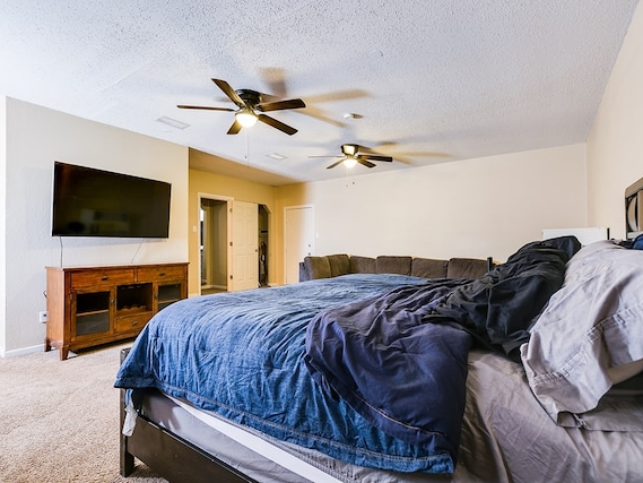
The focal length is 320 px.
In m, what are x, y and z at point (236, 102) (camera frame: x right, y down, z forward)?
(-0.75, -1.23, 2.87)

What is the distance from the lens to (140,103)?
335 cm

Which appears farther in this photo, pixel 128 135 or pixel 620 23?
pixel 128 135

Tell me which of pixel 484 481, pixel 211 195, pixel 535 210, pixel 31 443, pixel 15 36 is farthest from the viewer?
pixel 211 195

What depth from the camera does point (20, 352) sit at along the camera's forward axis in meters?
3.32

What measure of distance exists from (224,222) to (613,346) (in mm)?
7672

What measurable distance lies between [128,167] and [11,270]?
5.38ft

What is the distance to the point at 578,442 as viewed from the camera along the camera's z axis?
73 centimetres

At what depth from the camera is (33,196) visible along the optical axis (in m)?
3.40

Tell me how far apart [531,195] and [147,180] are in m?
5.43

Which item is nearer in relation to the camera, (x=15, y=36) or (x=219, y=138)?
(x=15, y=36)

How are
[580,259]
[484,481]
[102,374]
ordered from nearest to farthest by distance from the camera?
[484,481], [580,259], [102,374]

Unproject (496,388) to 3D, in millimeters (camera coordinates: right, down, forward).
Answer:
(464, 390, 862)

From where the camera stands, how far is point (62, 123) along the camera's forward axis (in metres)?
3.60

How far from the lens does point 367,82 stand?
9.48ft

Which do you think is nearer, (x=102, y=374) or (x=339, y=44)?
(x=339, y=44)

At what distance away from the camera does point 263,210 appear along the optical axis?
8286mm

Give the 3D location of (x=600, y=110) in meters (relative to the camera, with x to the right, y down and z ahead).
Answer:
(2.80, -1.31, 3.26)

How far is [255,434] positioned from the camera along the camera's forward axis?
1.17m

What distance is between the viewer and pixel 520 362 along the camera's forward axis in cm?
93

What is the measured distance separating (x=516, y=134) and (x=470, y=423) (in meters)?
4.36

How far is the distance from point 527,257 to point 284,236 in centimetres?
661

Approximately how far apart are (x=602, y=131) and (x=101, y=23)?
4351 millimetres
